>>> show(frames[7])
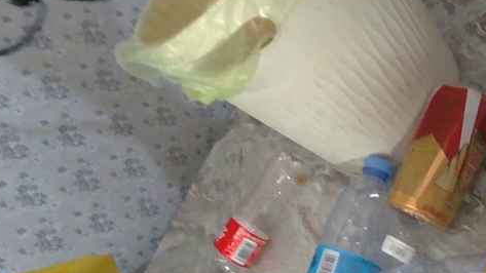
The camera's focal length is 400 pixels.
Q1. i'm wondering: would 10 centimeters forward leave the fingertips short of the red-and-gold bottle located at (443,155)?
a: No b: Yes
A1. b: Yes

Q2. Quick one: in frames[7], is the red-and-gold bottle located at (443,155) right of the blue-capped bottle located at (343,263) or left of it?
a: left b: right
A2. b: right

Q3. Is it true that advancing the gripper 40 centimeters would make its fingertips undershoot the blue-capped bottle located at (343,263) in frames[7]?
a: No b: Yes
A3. a: No

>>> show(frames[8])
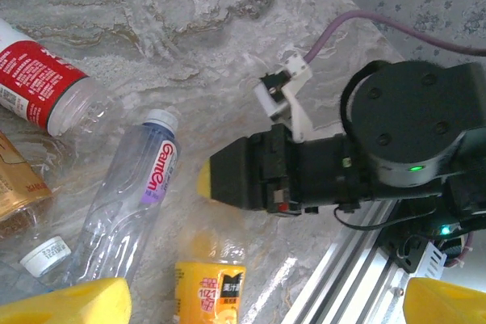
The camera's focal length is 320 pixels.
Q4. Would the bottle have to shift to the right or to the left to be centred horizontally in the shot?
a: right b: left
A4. a: right

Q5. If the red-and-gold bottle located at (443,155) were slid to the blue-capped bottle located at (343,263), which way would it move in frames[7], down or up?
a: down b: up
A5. a: down

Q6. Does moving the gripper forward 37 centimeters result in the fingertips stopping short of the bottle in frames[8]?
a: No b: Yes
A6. a: No

